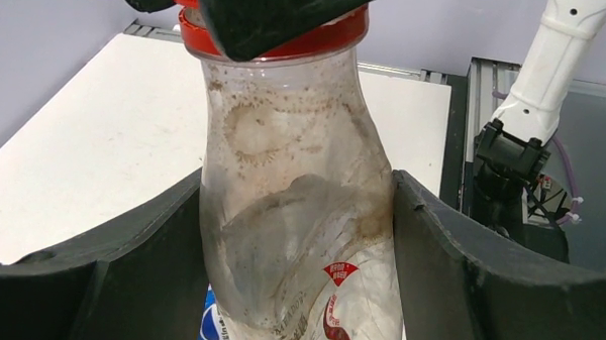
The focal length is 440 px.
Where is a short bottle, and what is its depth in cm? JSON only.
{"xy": [297, 188], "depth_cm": 10.2}
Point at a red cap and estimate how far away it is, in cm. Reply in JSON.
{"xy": [339, 33], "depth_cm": 9.0}
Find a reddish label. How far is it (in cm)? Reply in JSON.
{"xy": [339, 270], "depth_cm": 11.2}
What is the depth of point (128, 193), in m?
0.645
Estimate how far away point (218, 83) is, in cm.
9.3
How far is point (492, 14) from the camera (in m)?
0.767
